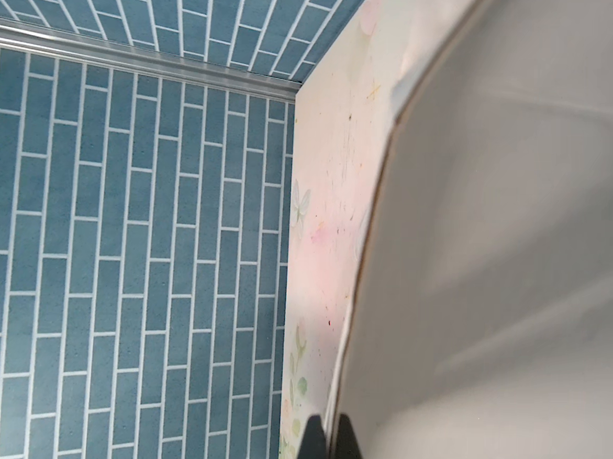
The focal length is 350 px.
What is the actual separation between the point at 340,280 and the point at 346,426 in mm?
359

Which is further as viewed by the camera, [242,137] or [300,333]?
[242,137]

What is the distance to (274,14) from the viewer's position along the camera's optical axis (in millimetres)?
528

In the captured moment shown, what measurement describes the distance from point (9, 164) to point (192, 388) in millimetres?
483

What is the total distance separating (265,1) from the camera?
0.501 m

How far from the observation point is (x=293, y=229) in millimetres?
662

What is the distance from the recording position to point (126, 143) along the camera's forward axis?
669 mm

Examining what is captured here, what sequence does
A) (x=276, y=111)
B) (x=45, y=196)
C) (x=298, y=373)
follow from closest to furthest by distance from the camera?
(x=298, y=373) < (x=45, y=196) < (x=276, y=111)

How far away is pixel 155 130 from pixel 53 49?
0.634ft

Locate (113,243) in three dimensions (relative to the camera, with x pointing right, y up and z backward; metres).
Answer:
(-0.347, -0.025, -0.659)

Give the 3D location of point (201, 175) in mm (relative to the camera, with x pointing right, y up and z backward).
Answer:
(-204, 98, -708)

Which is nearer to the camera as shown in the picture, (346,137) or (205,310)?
(346,137)

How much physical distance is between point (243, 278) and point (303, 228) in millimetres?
198

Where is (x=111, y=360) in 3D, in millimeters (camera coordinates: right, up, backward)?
(-348, -221, -654)

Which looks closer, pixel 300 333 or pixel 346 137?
pixel 346 137

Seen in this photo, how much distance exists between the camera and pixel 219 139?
719 millimetres

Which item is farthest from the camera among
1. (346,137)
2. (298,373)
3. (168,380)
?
(168,380)

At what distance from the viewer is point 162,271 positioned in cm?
68.4

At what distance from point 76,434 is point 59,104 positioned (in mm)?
538

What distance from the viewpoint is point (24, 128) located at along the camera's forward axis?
622 millimetres

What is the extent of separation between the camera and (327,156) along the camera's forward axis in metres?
0.515

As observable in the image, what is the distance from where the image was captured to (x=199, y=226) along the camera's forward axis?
705 millimetres

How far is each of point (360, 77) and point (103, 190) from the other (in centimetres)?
49.9
